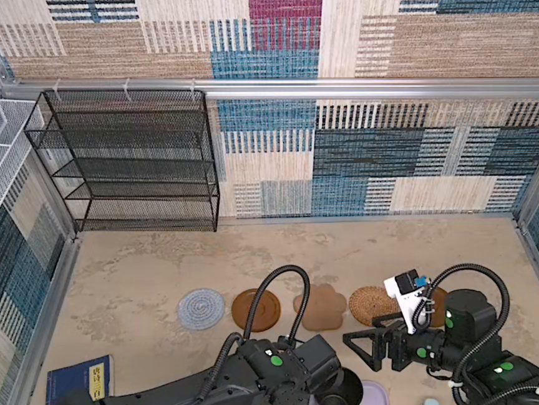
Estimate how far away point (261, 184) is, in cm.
118.3
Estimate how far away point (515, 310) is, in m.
1.05
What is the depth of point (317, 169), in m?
1.16
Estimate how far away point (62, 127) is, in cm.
100.8
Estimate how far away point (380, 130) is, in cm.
107.3
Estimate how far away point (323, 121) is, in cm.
105.3
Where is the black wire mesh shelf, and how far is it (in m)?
(121, 160), 1.121 m
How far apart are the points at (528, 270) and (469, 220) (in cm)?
20.3
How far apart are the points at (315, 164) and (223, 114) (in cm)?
25.3
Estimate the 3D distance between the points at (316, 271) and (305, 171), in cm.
24.8
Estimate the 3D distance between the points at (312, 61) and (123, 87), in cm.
37.4
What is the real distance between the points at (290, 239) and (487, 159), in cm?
51.3
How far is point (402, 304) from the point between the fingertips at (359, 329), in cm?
10.7
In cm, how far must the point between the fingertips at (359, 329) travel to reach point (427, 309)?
13.2
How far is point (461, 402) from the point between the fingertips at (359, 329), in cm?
22.1
